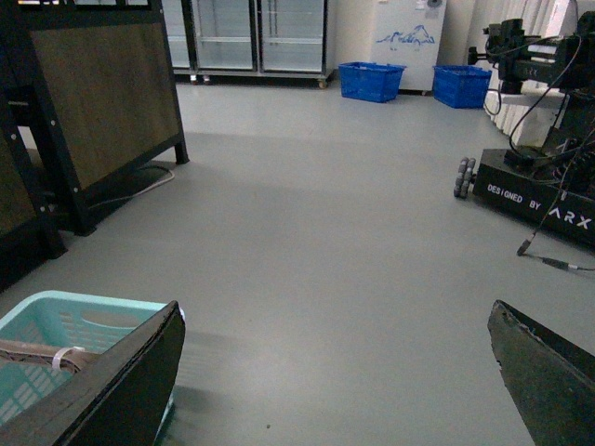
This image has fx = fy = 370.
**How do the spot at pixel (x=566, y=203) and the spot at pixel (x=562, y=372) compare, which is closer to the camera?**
The spot at pixel (x=562, y=372).

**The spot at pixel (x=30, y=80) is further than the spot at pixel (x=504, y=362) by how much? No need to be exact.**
833mm.

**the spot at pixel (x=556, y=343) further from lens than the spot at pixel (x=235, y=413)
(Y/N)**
N.

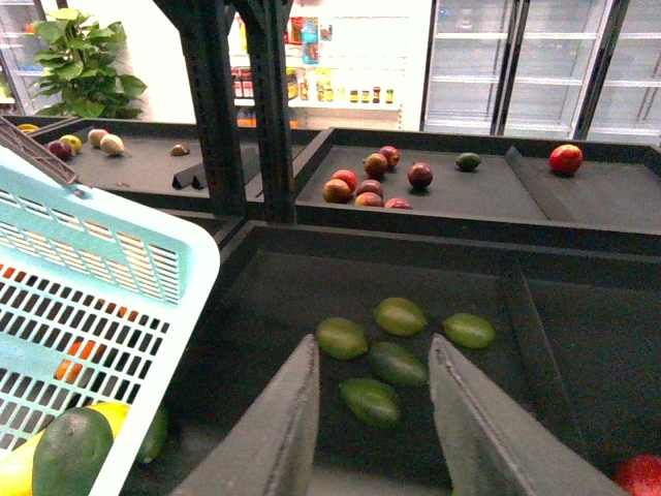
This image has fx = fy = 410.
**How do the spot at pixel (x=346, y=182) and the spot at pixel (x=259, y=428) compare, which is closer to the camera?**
The spot at pixel (x=259, y=428).

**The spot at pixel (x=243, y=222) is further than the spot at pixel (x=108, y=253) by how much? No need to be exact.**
595mm.

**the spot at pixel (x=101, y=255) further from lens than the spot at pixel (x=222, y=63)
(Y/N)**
N.

